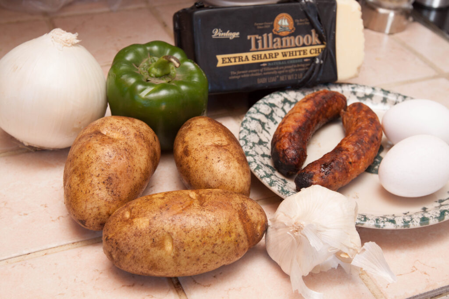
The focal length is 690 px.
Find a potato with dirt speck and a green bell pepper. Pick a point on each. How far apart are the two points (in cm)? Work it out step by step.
Potato with dirt speck: at (182, 232), depth ≈ 46.3 cm
Green bell pepper: at (156, 87), depth ≈ 56.5 cm
Difference in the image plane ≈ 11.0 cm
Depth difference = 56.5 − 46.3 = 10.2 cm
Total distance = √(difference in the image plane² + depth difference²) = √(11.0² + 10.2²) = 15.0 cm
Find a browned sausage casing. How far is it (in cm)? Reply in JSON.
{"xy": [345, 151], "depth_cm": 53.7}
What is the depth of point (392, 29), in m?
0.826
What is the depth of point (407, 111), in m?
0.573
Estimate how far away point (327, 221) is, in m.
0.470
